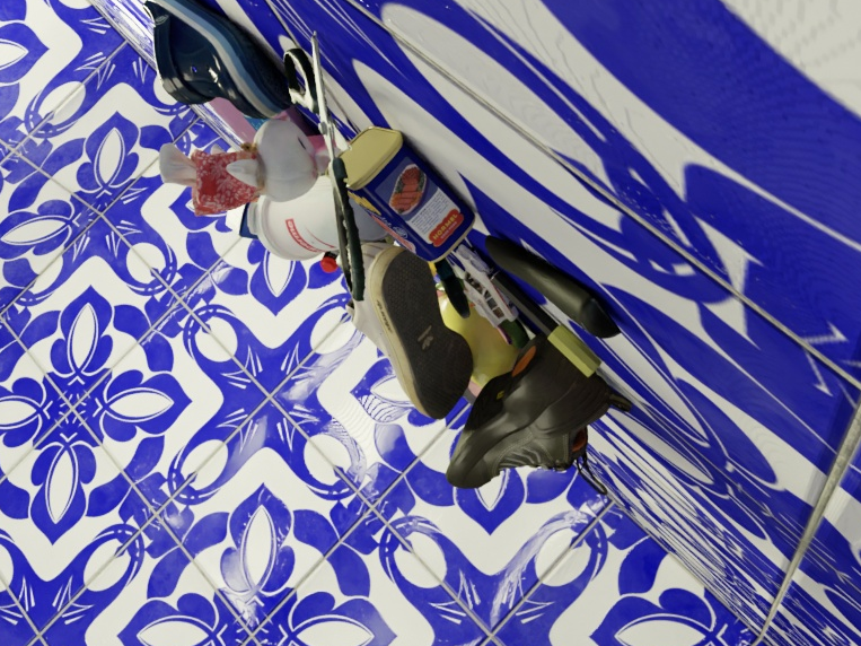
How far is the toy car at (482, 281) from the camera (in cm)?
99.0
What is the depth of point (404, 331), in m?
1.01
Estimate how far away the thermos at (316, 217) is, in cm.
110.2
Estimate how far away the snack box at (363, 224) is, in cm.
127.1
